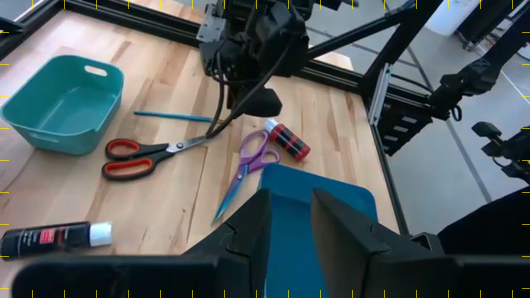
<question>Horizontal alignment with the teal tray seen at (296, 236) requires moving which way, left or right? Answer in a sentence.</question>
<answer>Horizontally, the teal tray seen at (296, 236) is offset from the gripper to the right.</answer>
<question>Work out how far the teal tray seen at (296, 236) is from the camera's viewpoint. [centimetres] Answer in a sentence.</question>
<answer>Measured from the camera, the teal tray seen at (296, 236) is 41.5cm away.</answer>
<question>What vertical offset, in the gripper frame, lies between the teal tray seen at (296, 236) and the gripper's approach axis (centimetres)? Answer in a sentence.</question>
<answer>In the wrist camera image, the vertical offset of the teal tray seen at (296, 236) from the gripper's pointing line is 20.9cm down.</answer>
